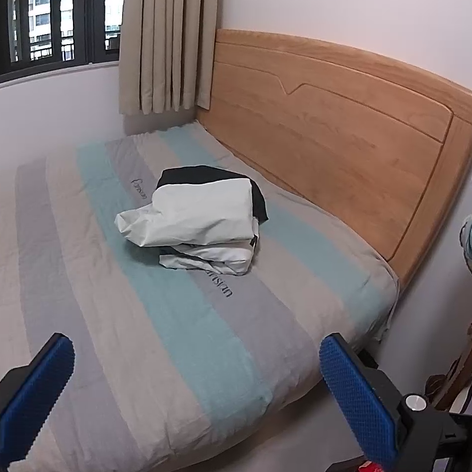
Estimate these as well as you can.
What does the large white garment at (206, 221) measure lengthwise? I need it in cm. Format: JSON Answer: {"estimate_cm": 32.2}
What's the length of the vector from the striped bed cover at (16, 257) to the wooden headboard at (374, 138)? I need it in cm. Format: JSON Answer: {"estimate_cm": 108.9}
Tell me the width of the large white garment at (206, 221) in the real world. I need it in cm. Format: JSON Answer: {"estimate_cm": 22.0}
